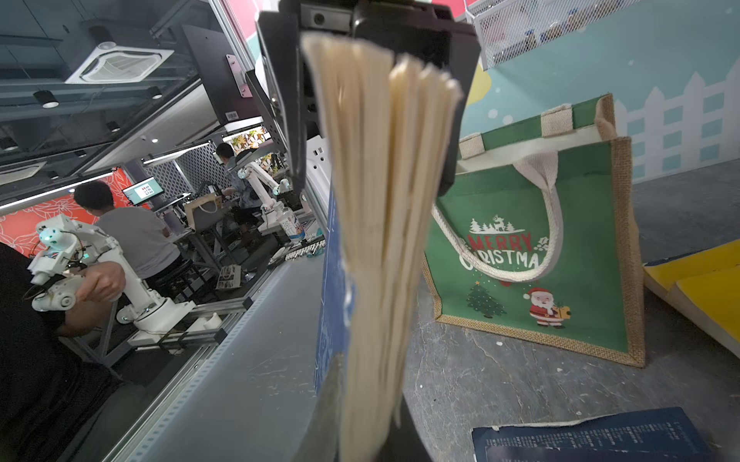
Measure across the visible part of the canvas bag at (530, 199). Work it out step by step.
True size ≈ 30.4 cm
Edges: (528, 119), (535, 341)
Apparent size = sqrt((535 - 528)^2 + (341 - 119)^2) = 222 px
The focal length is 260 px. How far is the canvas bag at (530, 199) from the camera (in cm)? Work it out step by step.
Depth = focal length * true size / apparent size = 260 * 30.4 / 222 = 35.6 cm
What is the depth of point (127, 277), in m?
0.763
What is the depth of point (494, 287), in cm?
36.3
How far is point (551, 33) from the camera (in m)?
0.424
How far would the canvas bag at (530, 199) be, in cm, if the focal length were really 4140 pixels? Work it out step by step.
Depth = focal length * true size / apparent size = 4140 * 30.4 / 222 = 566.9 cm
